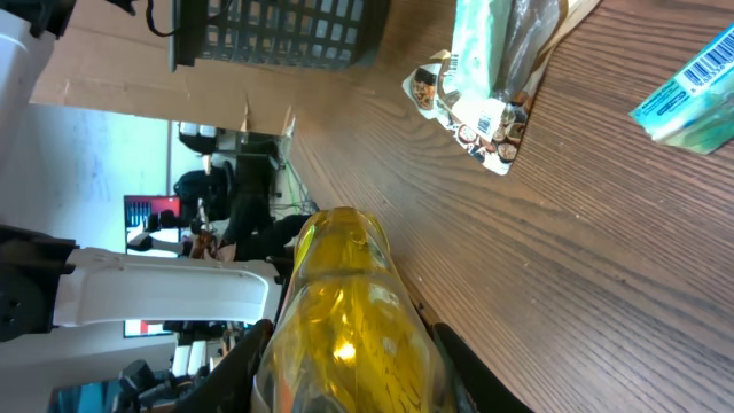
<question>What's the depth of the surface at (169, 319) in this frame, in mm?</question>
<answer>371</answer>
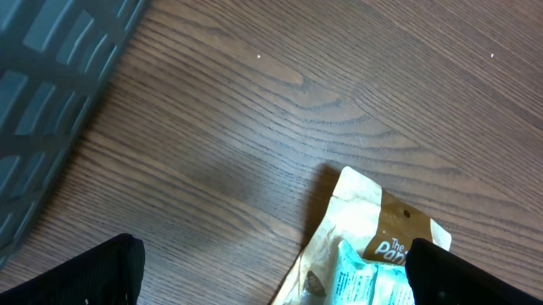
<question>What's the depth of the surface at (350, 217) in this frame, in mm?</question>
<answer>215</answer>
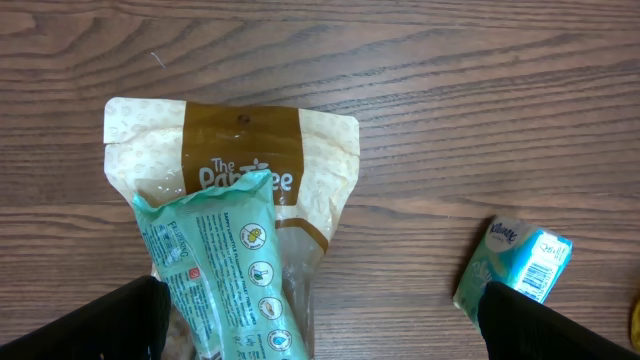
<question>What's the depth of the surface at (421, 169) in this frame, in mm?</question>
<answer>234</answer>
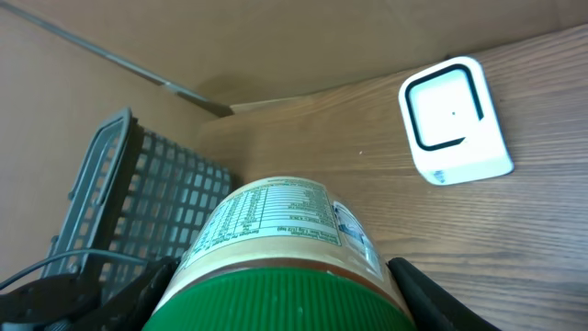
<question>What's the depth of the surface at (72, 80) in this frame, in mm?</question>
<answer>764</answer>
